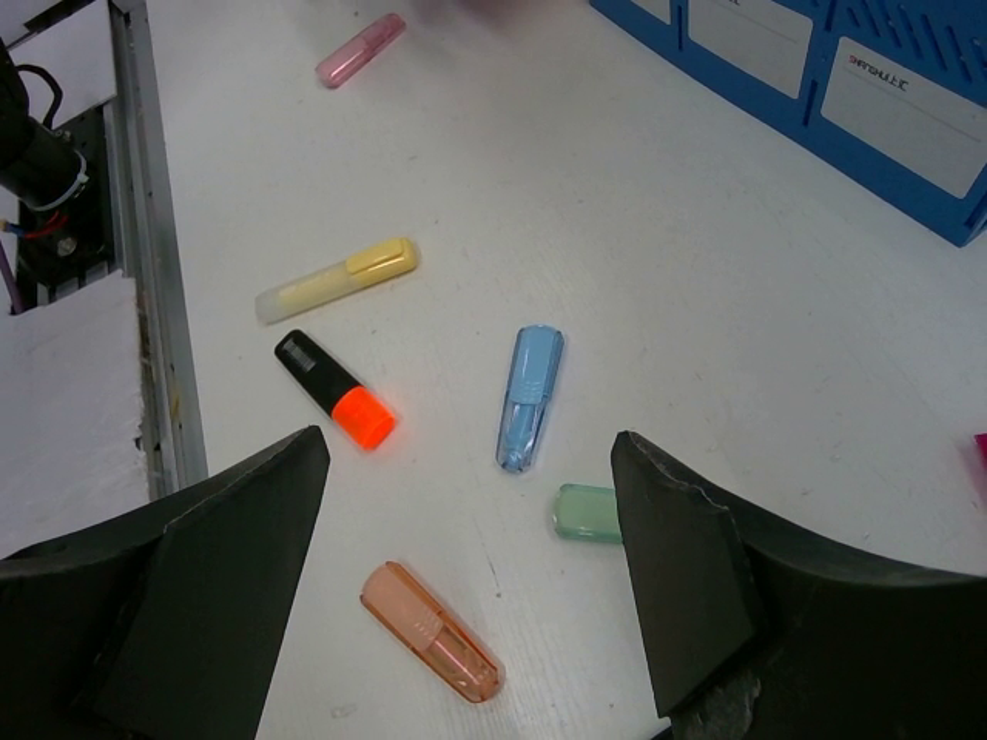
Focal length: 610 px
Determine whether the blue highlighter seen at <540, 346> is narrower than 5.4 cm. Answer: Yes.
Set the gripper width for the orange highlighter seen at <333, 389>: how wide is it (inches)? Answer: 1.0 in.
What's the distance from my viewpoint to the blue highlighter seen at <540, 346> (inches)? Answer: 13.5 in.
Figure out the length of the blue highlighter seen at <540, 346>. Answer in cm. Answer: 8.6 cm.
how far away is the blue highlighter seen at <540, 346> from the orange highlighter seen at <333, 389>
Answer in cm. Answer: 12.9 cm.
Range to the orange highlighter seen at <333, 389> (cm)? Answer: 36.8 cm.
